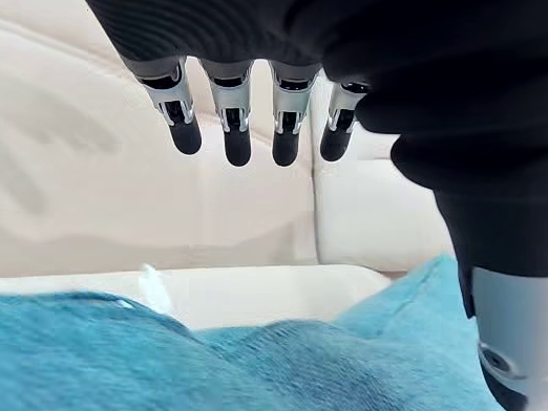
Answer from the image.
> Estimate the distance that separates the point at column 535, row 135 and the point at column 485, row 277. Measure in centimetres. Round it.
Approximately 4 cm
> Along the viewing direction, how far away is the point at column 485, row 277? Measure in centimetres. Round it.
Approximately 8 cm
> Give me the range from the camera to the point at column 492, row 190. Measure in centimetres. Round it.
Approximately 6 cm
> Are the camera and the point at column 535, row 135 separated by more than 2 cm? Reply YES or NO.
YES
